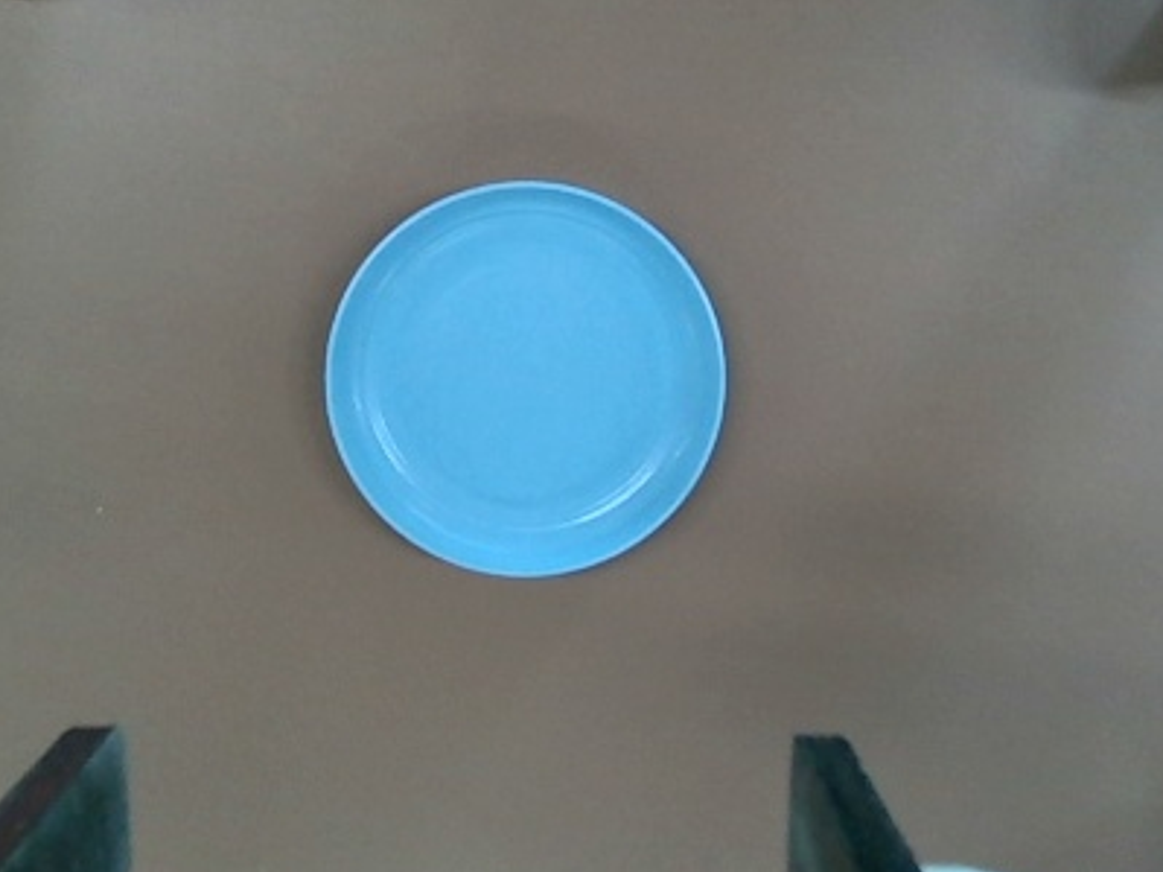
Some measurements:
Side to side, the width of the blue plate at (526, 348) is about 20 centimeters.
The blue plate at (526, 348) appears at a camera distance of 58 centimeters.
